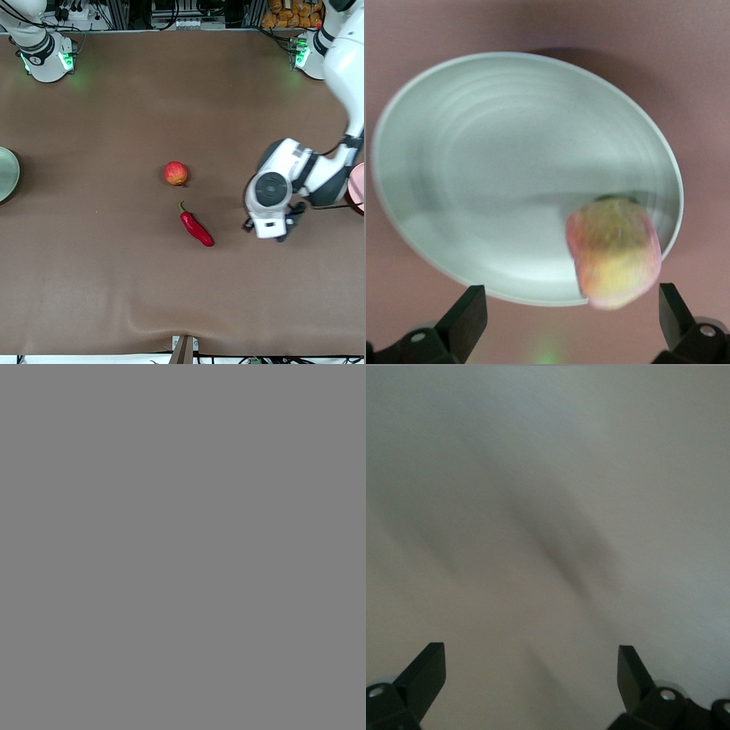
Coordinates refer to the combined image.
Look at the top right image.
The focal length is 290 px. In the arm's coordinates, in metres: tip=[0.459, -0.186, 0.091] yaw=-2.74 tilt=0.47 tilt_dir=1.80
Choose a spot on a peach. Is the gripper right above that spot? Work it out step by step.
Peach: pixel (612, 250)
Going straight down, the gripper lands at: (581, 234)
Offset right in the picture: about 0.022 m
Offset up in the picture: about 0.000 m
Picture right, in the arm's axes = (cos(yaw), sin(yaw)) = (cos(-2.74), sin(-2.74)) = (-0.920, -0.391)
Picture up, in the arm's axes = (-sin(yaw), cos(yaw)) = (0.391, -0.920)
Move = offset right * picture right + offset up * picture up = 0.022 * (-0.920, -0.391) + 0.000 * (0.391, -0.920) = (-0.020, -0.009) m
New position = tip + move = (0.459, -0.186) + (-0.020, -0.009) = (0.439, -0.195) m
Length of the move = sqrt((-0.020)^2 + (-0.009)^2) = 0.022 m
Lined up (within 0.02 m)? 0.022 >= 0.02, so no
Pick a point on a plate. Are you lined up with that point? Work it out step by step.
Plate: pixel (484, 167)
Going straight down, the gripper lands at: (581, 234)
Offset right in the picture: about -0.079 m
Offset up in the picture: about 0.027 m
Picture right, in the arm's axes = (cos(yaw), sin(yaw)) = (cos(-2.74), sin(-2.74)) = (-0.920, -0.391)
Picture up, in the arm's axes = (-sin(yaw), cos(yaw)) = (0.391, -0.920)
Move = offset right * picture right + offset up * picture up = -0.079 * (-0.920, -0.391) + 0.027 * (0.391, -0.920) = (0.083, 0.006) m
New position = tip + move = (0.459, -0.186) + (0.083, 0.006) = (0.542, -0.180) m
Length of the move = sqrt(0.083^2 + 0.006^2) = 0.083 m
Lined up (within 0.02 m)? 0.083 >= 0.02, so no
